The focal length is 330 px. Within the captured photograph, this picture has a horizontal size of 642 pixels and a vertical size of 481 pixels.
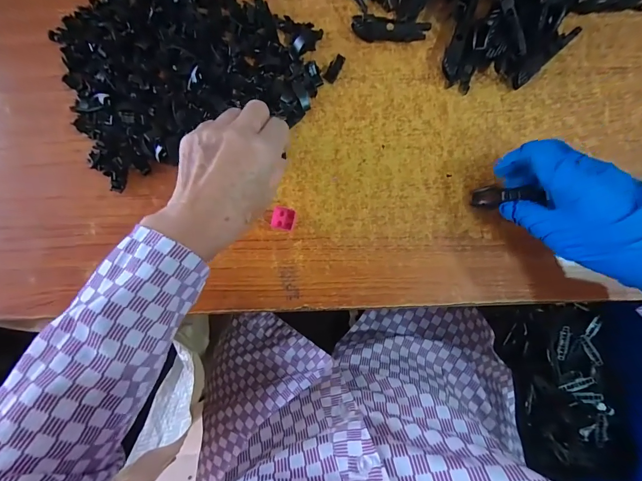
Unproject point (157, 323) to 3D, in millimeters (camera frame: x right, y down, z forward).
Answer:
(-111, 56, 226)

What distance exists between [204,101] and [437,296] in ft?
0.972

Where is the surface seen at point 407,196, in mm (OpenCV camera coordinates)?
(86, -44, 329)

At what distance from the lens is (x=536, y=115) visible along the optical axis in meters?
0.328

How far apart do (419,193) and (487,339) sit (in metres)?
0.232

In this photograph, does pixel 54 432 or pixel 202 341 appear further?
pixel 202 341

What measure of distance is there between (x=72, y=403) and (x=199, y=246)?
0.118m

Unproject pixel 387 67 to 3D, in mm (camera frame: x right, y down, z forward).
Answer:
(66, -173, 332)

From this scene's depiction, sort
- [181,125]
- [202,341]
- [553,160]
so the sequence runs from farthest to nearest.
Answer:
[202,341], [181,125], [553,160]

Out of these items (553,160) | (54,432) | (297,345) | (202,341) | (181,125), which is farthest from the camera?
(202,341)

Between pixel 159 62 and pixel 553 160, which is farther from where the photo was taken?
pixel 159 62

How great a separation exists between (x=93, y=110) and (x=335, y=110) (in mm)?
231

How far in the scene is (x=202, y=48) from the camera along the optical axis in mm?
318

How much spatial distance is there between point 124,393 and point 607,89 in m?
0.493

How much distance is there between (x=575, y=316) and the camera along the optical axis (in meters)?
0.766

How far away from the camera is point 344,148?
331mm

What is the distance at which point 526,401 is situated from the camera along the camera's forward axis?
71.6 cm

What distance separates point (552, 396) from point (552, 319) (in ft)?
0.537

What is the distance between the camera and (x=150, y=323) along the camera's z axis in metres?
0.223

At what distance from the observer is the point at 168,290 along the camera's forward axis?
224 mm

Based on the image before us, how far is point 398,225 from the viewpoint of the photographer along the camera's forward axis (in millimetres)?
329

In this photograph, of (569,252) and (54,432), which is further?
(569,252)

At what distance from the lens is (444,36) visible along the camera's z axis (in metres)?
0.332
